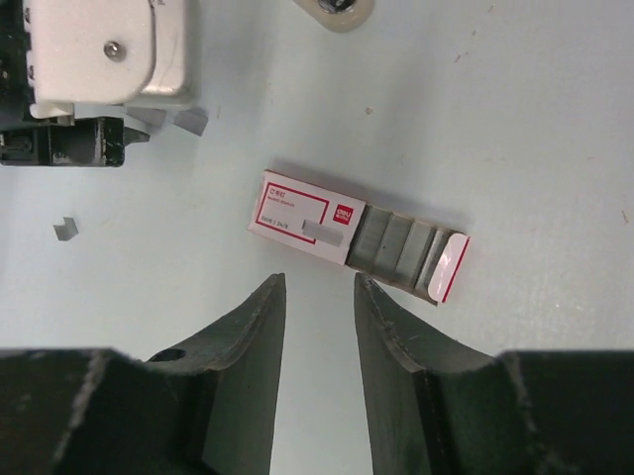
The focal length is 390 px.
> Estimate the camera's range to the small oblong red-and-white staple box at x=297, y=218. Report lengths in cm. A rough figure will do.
23 cm
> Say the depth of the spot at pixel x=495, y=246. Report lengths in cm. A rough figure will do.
20 cm
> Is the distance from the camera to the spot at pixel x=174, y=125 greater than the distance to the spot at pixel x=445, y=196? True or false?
true
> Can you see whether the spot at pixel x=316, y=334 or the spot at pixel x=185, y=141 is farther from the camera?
the spot at pixel x=185, y=141
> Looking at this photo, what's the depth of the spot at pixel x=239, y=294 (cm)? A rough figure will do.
25 cm
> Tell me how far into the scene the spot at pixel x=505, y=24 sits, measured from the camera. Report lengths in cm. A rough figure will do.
21 cm
